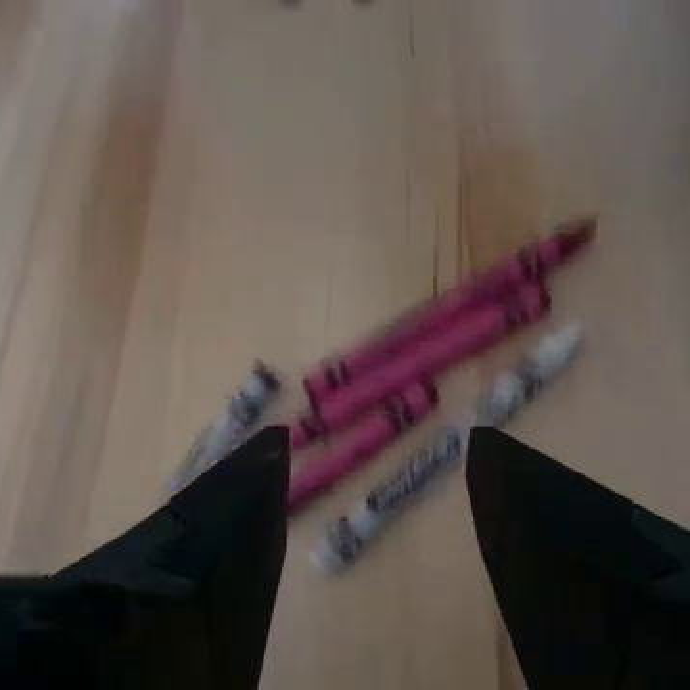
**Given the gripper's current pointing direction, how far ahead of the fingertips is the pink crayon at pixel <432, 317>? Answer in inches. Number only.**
2.6

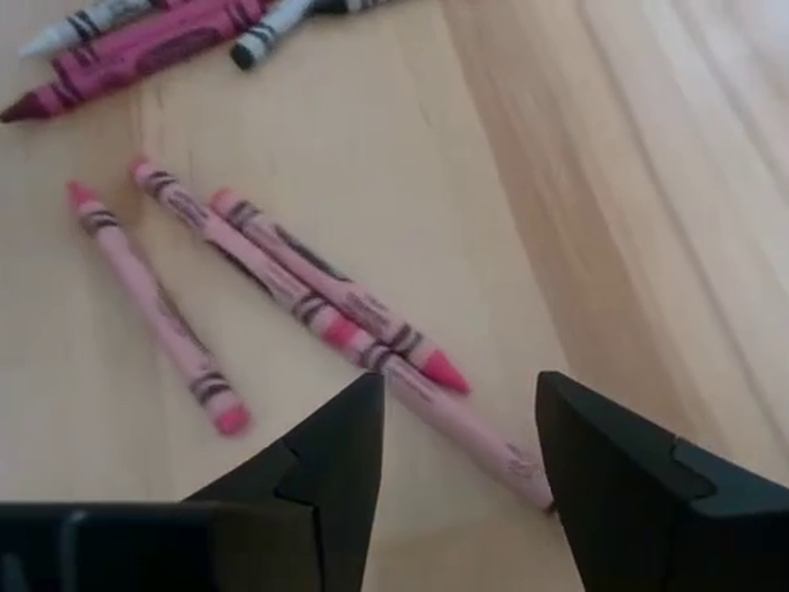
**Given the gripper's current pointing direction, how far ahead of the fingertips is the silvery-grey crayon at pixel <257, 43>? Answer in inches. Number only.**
3.9

